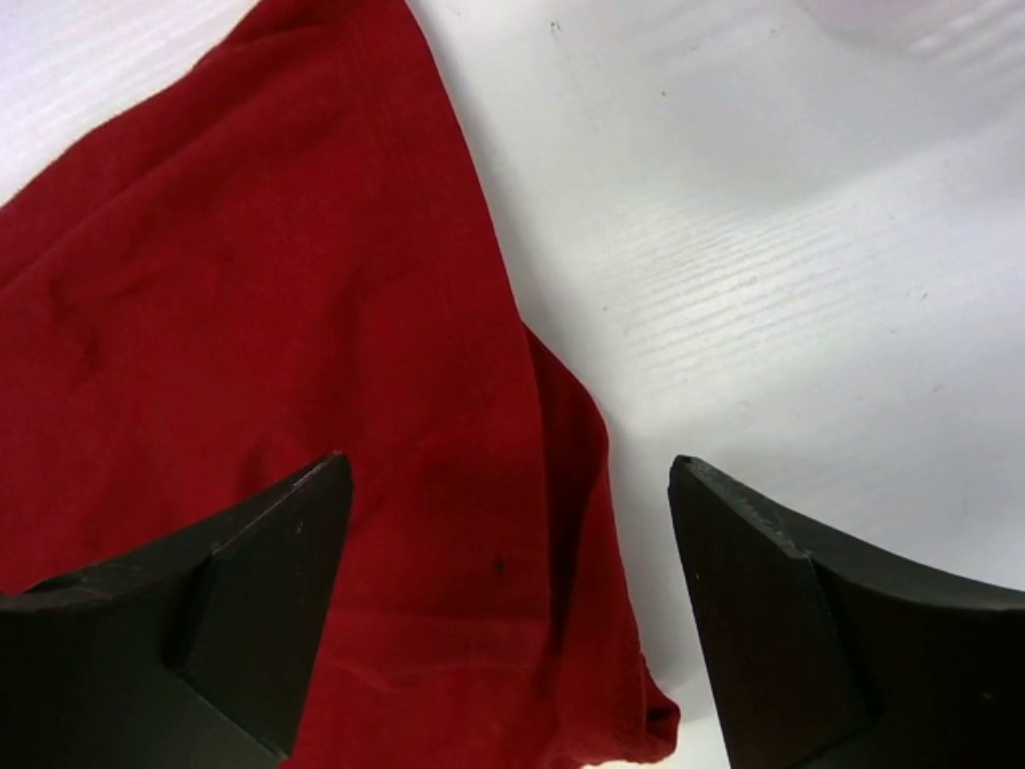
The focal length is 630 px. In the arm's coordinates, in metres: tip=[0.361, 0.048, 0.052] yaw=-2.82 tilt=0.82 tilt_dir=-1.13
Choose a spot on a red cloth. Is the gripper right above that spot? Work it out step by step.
Red cloth: at (253, 284)
Spot straight below the gripper: (523, 448)
Gap right in the image ~ -0.084 m
Gap up in the image ~ 0.049 m
Image right, in the arm's axes = (cos(yaw), sin(yaw)) = (cos(-2.82), sin(-2.82)) = (-0.949, -0.316)
Image up, in the arm's axes = (-sin(yaw), cos(yaw)) = (0.316, -0.949)
Move = gap right * image right + gap up * image up = -0.084 * (-0.949, -0.316) + 0.049 * (0.316, -0.949) = (0.095, -0.020) m
Goal = tip + move = (0.361, 0.048) + (0.095, -0.020) = (0.456, 0.028) m
Distance to move = sqrt(0.095**2 + (-0.020)**2) = 0.097 m
Lined up (within 0.02 m)? 0.097 >= 0.02, so no
